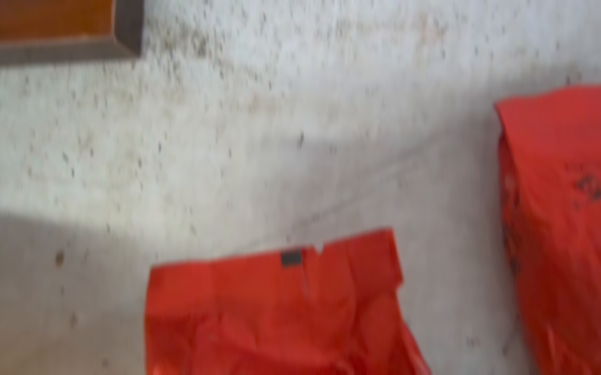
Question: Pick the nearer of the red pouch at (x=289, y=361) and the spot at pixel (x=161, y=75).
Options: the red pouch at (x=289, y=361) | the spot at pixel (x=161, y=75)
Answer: the red pouch at (x=289, y=361)

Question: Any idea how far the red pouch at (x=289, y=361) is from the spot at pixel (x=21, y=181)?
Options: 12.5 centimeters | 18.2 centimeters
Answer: 12.5 centimeters

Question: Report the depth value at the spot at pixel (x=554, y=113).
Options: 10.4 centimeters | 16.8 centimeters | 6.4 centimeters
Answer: 10.4 centimeters

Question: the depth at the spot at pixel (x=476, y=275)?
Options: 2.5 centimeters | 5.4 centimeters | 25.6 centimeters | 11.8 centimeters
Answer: 11.8 centimeters

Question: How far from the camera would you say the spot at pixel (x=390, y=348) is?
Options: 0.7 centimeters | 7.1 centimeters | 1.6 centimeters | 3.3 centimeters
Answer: 7.1 centimeters

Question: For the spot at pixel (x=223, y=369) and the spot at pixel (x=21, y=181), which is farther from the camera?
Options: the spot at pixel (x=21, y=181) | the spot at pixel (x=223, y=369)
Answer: the spot at pixel (x=21, y=181)

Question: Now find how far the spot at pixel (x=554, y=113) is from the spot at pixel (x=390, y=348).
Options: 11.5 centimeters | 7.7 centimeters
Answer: 7.7 centimeters

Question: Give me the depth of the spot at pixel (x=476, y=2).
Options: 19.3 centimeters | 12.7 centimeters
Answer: 12.7 centimeters

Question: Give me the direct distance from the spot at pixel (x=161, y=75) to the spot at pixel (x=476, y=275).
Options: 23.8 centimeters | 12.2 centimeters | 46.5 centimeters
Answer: 12.2 centimeters

